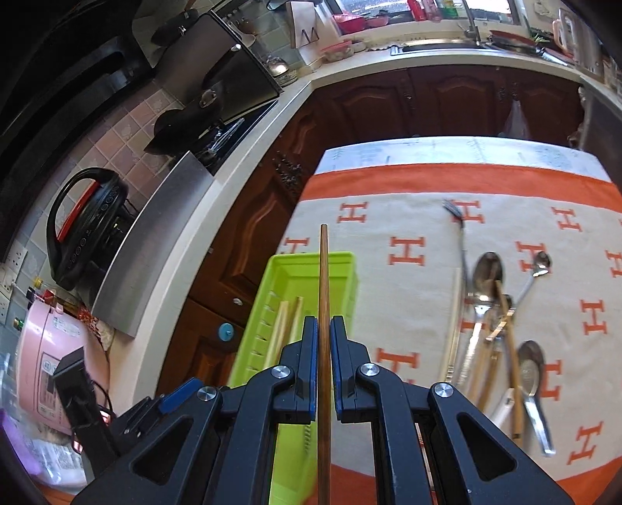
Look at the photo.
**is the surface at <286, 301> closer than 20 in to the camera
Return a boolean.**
True

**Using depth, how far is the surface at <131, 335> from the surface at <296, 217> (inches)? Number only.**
14.1

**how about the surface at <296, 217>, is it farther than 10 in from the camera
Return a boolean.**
True

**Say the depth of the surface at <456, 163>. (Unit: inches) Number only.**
13.3

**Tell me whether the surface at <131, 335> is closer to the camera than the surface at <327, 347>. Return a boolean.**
False

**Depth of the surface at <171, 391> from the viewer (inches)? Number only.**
12.3

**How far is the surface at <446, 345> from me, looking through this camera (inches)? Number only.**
8.5

